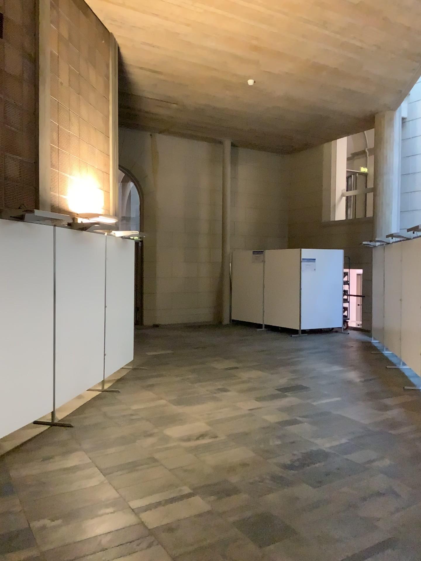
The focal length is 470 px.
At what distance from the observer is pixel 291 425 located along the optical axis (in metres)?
4.46

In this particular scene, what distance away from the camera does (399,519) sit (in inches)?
114

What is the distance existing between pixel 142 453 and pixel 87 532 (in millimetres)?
1099

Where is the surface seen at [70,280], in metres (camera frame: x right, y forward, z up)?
(-1.43, 4.78, -0.06)

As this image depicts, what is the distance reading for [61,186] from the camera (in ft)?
16.3

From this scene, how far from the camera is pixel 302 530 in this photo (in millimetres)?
2748

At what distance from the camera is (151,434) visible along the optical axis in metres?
4.22

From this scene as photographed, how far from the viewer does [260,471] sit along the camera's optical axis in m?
3.50

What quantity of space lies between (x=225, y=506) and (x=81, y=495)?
3.18ft

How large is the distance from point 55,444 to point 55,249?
1.77 metres

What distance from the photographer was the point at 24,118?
175 inches

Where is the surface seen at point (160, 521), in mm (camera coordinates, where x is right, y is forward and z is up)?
(-299, 2811, -1492)

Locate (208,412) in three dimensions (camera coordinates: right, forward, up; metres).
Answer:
(-0.01, 4.81, -1.42)

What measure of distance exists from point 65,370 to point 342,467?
278 cm

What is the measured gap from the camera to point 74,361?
4.94 metres

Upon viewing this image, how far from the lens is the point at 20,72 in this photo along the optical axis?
4.40m
